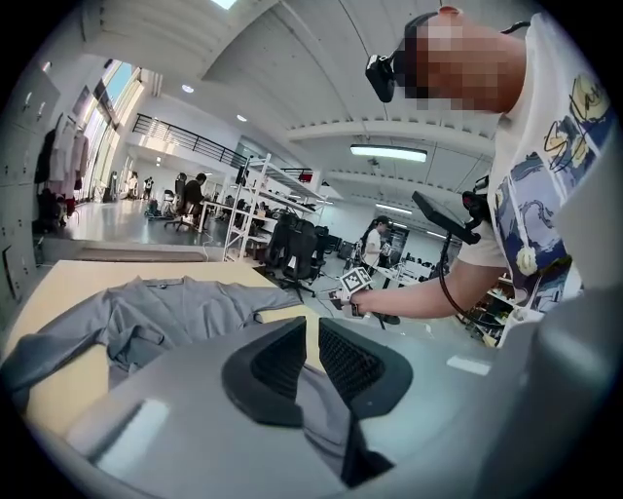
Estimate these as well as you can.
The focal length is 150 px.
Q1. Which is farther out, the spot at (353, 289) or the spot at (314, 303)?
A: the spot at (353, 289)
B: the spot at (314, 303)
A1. B

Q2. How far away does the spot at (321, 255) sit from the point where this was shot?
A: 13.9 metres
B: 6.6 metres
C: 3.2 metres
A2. C

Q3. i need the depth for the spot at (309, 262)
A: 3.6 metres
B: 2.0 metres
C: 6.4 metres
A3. B

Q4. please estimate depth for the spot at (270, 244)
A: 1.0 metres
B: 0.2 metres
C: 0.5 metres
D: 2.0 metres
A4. D

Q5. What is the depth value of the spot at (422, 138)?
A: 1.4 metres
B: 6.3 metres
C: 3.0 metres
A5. A

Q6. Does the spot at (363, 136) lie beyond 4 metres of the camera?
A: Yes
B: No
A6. B

